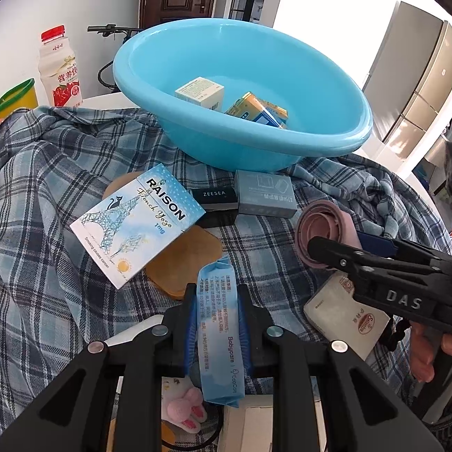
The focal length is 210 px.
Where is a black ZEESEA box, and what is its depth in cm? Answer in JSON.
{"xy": [215, 200], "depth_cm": 18.9}
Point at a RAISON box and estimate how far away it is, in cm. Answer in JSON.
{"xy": [137, 222], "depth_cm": 14.1}
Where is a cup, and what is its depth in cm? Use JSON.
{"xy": [322, 222], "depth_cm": 17.1}
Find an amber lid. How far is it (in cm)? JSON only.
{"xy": [185, 264], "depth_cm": 16.3}
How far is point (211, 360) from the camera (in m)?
0.097
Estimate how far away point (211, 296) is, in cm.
11.0
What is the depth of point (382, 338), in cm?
15.0
